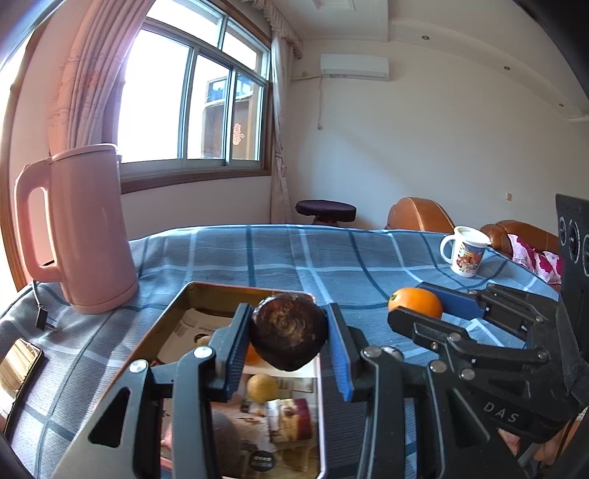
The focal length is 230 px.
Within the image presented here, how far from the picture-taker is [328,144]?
2.308 metres

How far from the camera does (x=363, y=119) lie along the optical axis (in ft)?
6.788

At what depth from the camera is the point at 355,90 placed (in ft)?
6.469

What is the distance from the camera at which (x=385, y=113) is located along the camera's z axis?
6.399 ft

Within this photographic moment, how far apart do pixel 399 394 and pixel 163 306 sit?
0.292 m

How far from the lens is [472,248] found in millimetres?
367

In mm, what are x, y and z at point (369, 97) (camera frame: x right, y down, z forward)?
(899, -1711, 1948)

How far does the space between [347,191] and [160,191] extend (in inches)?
77.01

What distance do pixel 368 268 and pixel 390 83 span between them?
256.7cm

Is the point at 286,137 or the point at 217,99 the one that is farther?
the point at 286,137

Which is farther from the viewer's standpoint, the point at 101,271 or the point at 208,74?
the point at 208,74

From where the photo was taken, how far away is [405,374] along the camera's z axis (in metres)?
0.066

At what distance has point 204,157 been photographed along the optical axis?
4.950 ft

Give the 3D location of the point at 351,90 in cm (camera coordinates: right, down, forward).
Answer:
(71.8, -181.9, 198.1)

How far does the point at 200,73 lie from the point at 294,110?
1396 mm

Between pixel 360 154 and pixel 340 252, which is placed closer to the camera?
pixel 340 252

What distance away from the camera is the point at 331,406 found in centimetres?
15.6

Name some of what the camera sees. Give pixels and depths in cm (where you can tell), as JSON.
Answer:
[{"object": "small yellowish fruit", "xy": [261, 387], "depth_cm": 15.2}, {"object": "orange", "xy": [414, 302], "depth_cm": 12.6}, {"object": "dark brown round fruit", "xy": [289, 337], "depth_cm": 9.9}, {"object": "phone", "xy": [18, 363]}, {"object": "open gold tin", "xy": [206, 291], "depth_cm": 25.1}]
